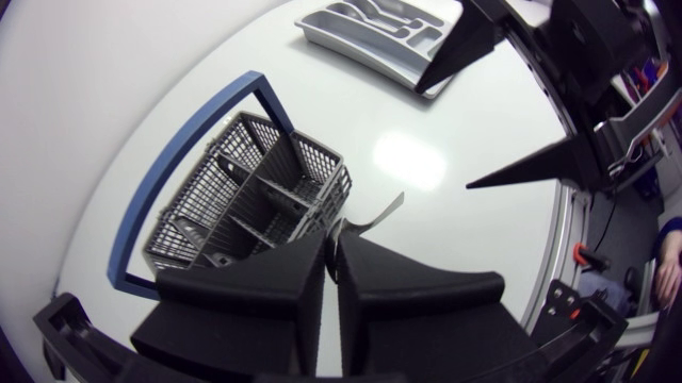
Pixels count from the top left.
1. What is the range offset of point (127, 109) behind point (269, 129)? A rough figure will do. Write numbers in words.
fourteen centimetres
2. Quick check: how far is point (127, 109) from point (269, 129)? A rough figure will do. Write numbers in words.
forty-six centimetres
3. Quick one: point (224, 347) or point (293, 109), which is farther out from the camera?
point (293, 109)
